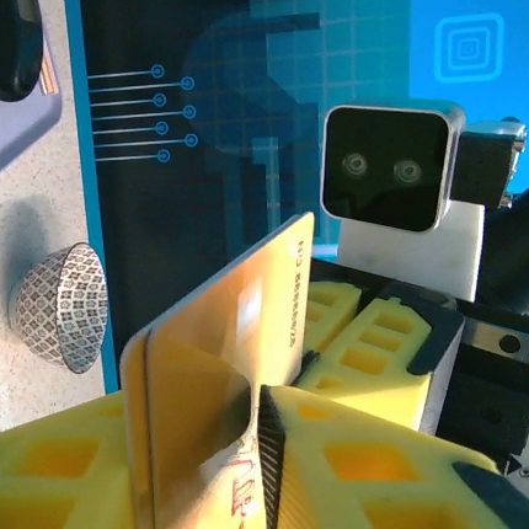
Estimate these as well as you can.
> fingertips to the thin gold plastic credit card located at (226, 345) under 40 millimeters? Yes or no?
yes
